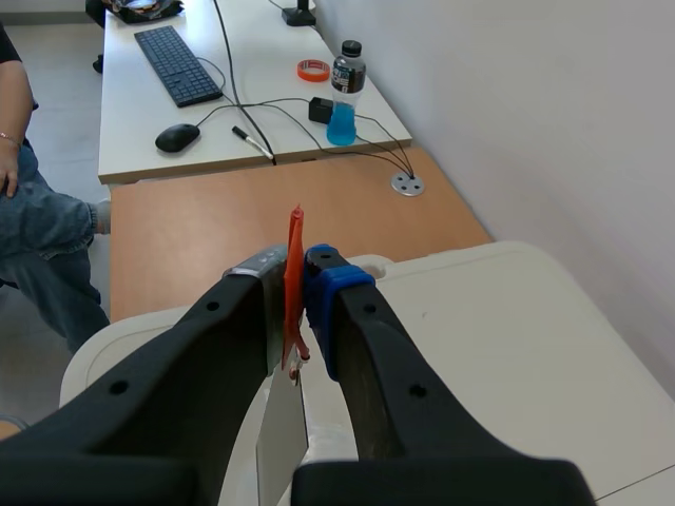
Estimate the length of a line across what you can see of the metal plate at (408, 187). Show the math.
Real size: about 7.3 cm
Edge pixels: (391, 180), (424, 188)
Size in the image = sqrt((424 - 391)^2 + (188 - 180)^2) = 34 px
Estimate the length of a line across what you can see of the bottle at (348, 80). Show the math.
Real size: about 22.4 cm
Edge pixels: (340, 145), (353, 40)
Size in the image = sqrt((353 - 340)^2 + (145 - 40)^2) = 106 px
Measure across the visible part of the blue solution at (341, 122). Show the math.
Real size: about 9.2 cm
Edge pixels: (341, 102), (341, 144)
Size in the image = 144 - 102 = 42 px
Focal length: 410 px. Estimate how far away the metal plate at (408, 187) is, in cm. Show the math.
Distance from the camera = focal length * real size / size in the image = 410 * 7.3 / 34 = 88.0 cm
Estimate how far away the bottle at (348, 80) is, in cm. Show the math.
Distance from the camera = focal length * real size / size in the image = 410 * 22.4 / 106 = 86.6 cm
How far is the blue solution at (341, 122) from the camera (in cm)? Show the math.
Distance from the camera = focal length * real size / size in the image = 410 * 9.2 / 42 = 89.8 cm
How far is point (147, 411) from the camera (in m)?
0.062
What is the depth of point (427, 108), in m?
0.940
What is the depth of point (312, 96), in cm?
105.5
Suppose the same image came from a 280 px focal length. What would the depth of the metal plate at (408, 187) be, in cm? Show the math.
Distance from the camera = focal length * real size / size in the image = 280 * 7.3 / 34 = 60.1 cm
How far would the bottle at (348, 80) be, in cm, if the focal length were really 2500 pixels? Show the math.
Distance from the camera = focal length * real size / size in the image = 2500 * 22.4 / 106 = 528.3 cm
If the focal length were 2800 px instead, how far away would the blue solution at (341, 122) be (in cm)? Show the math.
Distance from the camera = focal length * real size / size in the image = 2800 * 9.2 / 42 = 613.3 cm
